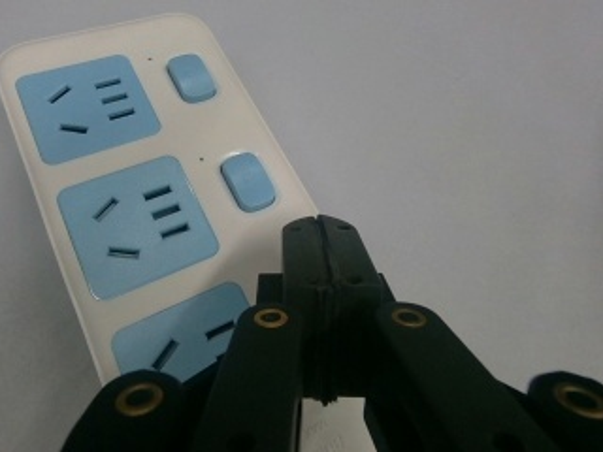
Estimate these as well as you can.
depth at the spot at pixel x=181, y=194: 113 mm.
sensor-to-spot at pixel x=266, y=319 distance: 72 mm.
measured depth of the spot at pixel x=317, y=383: 80 mm.
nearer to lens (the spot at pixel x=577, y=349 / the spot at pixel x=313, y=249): The spot at pixel x=313, y=249.
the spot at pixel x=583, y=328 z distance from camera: 160 mm.
